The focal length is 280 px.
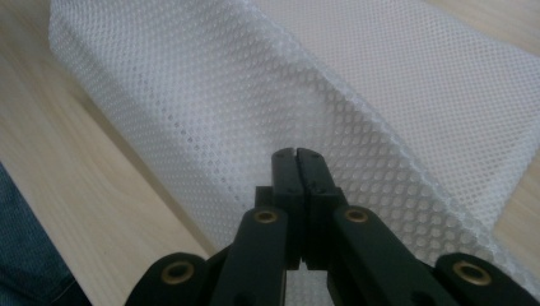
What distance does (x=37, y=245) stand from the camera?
23.6 cm

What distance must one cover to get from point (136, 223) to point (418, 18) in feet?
0.85

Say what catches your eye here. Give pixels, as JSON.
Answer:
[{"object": "mesh cloth", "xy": [191, 96]}]

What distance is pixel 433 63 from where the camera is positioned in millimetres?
203

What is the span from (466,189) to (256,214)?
0.16 metres

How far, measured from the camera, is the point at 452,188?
0.551 ft

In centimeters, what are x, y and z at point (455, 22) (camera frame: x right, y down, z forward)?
(15.0, -10.6, 22.1)

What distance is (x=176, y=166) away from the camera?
0.478 ft

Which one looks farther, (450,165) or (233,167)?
(450,165)

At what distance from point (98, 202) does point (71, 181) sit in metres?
0.03

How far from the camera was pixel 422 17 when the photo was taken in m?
0.22

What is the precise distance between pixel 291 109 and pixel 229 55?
40 mm

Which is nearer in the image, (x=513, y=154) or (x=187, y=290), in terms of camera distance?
(x=187, y=290)

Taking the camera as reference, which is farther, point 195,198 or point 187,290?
point 195,198

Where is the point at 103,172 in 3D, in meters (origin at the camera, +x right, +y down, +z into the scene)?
(-0.113, 0.013, 0.188)

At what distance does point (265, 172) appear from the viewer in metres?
0.12

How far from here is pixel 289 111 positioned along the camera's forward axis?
11.9cm

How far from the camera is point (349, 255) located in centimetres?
6.0
